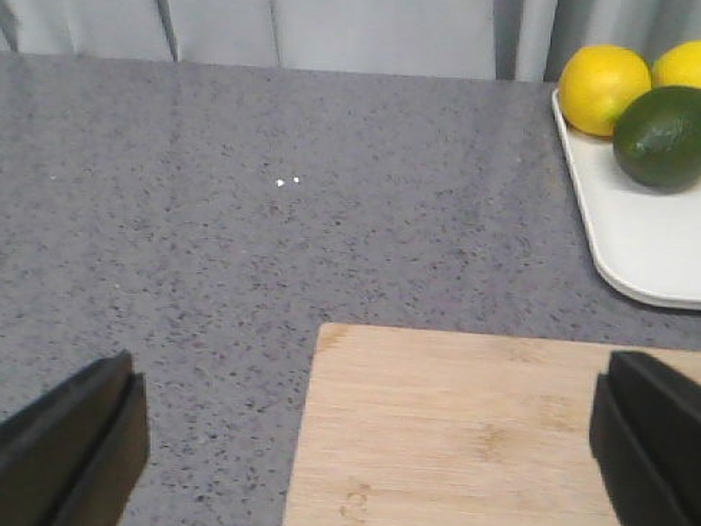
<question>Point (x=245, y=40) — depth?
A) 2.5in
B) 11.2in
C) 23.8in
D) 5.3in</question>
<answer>C</answer>
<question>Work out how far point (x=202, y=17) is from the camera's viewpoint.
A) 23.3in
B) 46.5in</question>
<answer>A</answer>
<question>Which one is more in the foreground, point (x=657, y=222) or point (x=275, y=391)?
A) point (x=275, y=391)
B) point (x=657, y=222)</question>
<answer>A</answer>
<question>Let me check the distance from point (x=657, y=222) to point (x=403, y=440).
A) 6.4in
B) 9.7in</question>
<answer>B</answer>
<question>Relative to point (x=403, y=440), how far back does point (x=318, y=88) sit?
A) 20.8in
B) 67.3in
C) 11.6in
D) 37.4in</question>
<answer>C</answer>
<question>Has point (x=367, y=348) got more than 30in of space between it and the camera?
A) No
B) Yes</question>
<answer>A</answer>
